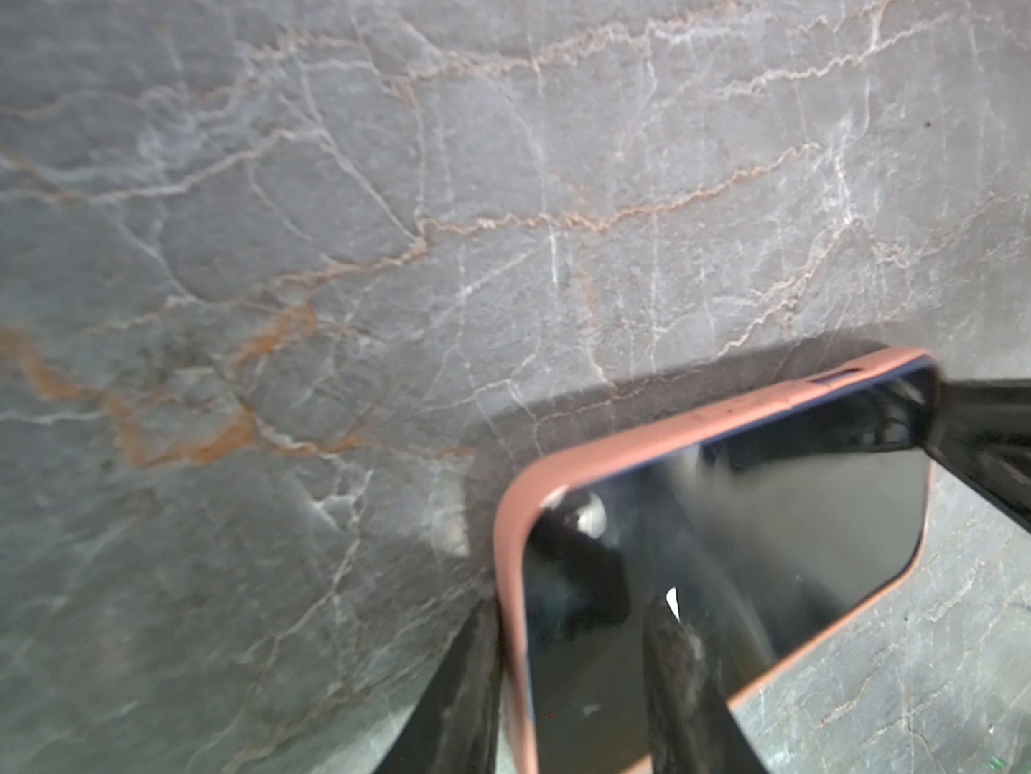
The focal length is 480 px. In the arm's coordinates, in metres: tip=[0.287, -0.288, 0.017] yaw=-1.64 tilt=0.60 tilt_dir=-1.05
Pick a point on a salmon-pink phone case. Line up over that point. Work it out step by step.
Salmon-pink phone case: pixel (591, 462)
Where the gripper would land: (557, 612)
Error right in the image ≈ 0.008 m
Error up in the image ≈ 0.027 m
Image right, in the arm's axes = (cos(yaw), sin(yaw)) = (cos(-1.64), sin(-1.64)) = (-0.069, -0.998)
Image up, in the arm's axes = (-sin(yaw), cos(yaw)) = (0.998, -0.069)
Move = error right * image right + error up * image up = 0.008 * (-0.069, -0.998) + 0.027 * (0.998, -0.069) = (0.026, -0.010) m
New position = tip + move = (0.287, -0.288) + (0.026, -0.010) = (0.313, -0.298) m
Distance to move = sqrt(0.026^2 + (-0.010)^2) = 0.028 m
Lined up before the move (within 0.02 m)? 0.028 >= 0.02, so no
